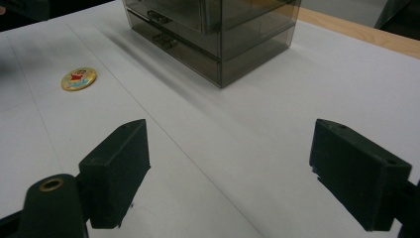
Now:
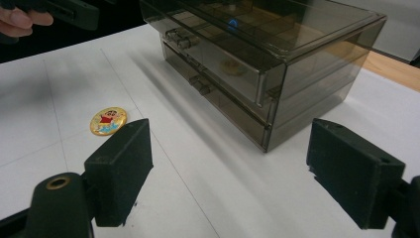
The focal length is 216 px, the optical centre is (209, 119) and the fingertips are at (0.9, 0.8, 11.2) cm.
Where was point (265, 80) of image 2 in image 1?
[205, 8]
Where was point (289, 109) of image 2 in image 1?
[235, 43]
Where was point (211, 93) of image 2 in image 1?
[173, 48]
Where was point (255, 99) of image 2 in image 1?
[200, 28]
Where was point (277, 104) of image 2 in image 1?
[221, 34]
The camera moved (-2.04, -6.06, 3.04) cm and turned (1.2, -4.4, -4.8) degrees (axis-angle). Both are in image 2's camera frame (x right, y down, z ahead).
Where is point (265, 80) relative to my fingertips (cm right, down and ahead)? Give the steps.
Match in image 1: (205, 8)
Lens distortion: small
Corrected for the turn = (205, 8) rotated by (-1.2, 4.4, 4.8) degrees = (231, 14)
Shift in y = 14 - 80 = -66 px
Pixels from centre = 14 - 119 = -105 px
Depth = (focal length · move down - pixels from centre · move ahead) / shift = (216 · (-6.06) - (-105) · 3.04) / (-66) = (-1308.96 - (-319.2)) / (-66) = -989.76 / (-66) = 15.0 cm
Right of the camera = (x - centre x) · depth / focal length = (265 - 209) · 15.0 / 216 = 3.9 cm
Down from the camera = (y - centre y) · depth / focal length = (80 - 119) · 15.0 / 216 = -2.7 cm
Offset = (right, down, depth) - fingertips = (3.9, -2.7, 15.0) - (0.9, 0.8, 11.2) = (3.0, -3.5, 3.8) cm
Between the fingers? no
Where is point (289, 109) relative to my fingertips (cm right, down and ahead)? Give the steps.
Match in image 1: (235, 43)
Lens distortion: small
Corrected for the turn = (235, 43) rotated by (-1.2, 4.4, 4.8) degrees = (258, 50)
Shift in y = 50 - 109 = -59 px
Pixels from centre = 50 - 119 = -69 px
Depth = (focal length · move down - pixels from centre · move ahead) / shift = (216 · (-6.06) - (-69) · 3.04) / (-59) = (-1308.96 - (-209.76)) / (-59) = -1099.2 / (-59) = 18.6 cm
Right of the camera = (x - centre x) · depth / focal length = (289 - 209) · 18.6 / 216 = 6.9 cm
Down from the camera = (y - centre y) · depth / focal length = (109 - 119) · 18.6 / 216 = -0.9 cm
Offset = (right, down, depth) - fingertips = (6.9, -0.9, 18.6) - (0.9, 0.8, 11.2) = (6.0, -1.7, 7.4) cm
Between the fingers? no
